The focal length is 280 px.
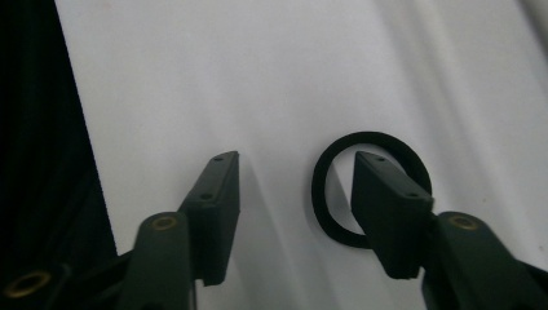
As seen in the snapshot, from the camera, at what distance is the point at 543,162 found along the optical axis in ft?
0.402

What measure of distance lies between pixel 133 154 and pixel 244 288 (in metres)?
0.064

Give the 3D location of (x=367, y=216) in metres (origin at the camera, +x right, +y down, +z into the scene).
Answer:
(0.027, 0.018, 0.081)

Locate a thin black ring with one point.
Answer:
[322,194]

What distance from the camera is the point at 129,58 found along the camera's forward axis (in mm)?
111

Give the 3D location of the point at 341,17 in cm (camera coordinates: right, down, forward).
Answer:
(3.0, -6.1, 12.5)

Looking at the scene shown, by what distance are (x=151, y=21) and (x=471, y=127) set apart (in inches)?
5.63

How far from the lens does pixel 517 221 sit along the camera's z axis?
11.6cm

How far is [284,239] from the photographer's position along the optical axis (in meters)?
0.104

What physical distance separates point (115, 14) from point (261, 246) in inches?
4.29

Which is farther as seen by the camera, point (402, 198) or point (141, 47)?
point (141, 47)

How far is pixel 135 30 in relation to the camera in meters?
0.113

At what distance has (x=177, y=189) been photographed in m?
0.104

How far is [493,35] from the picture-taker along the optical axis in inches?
5.21

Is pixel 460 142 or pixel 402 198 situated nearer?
pixel 402 198

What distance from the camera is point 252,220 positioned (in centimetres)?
10.4

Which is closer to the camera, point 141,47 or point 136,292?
point 136,292
